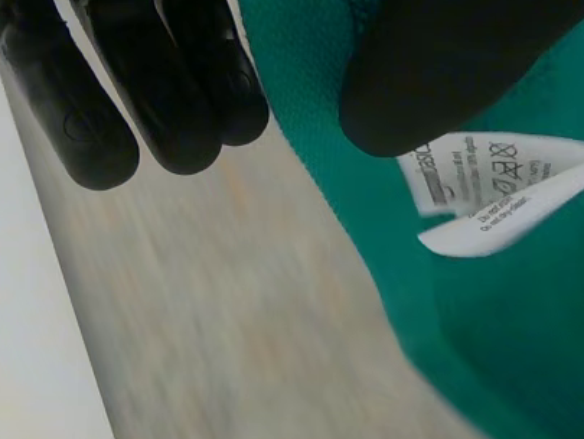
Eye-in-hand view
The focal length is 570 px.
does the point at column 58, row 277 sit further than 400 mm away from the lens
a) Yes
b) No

a

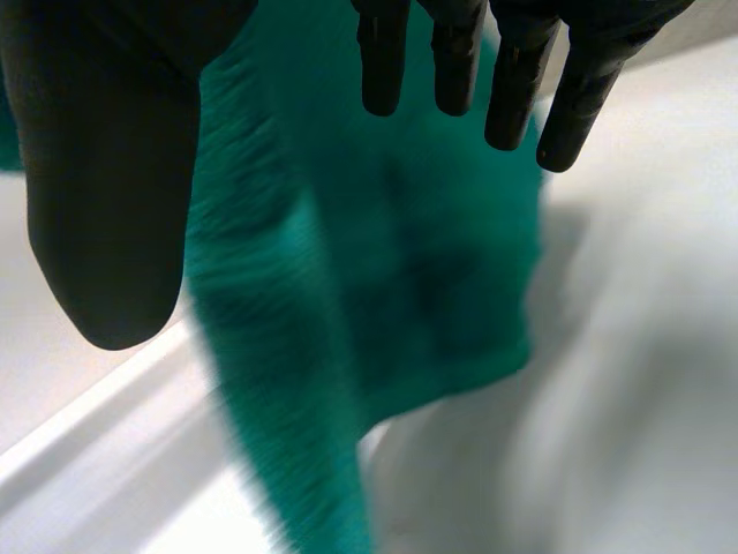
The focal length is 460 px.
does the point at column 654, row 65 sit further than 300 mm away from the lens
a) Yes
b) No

a

